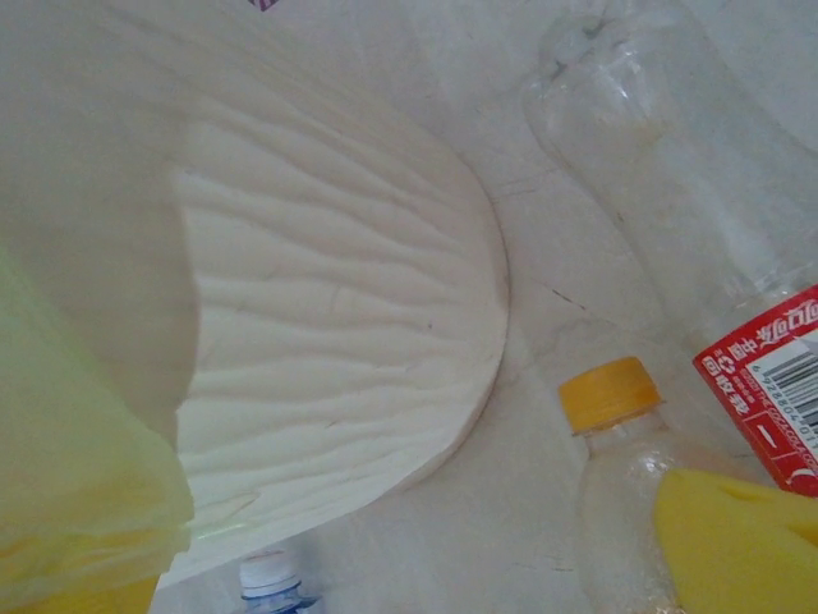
which direction does the orange-cap bottle at (612, 394) need to be dragged to reach the red-label bottle at (767, 384), right or left?
=> Right
If the gripper moves 40 mm forward, will its fingertips overshoot the orange-cap bottle at (612, 394)? Write 1 for yes and 0 for no.
=> 0
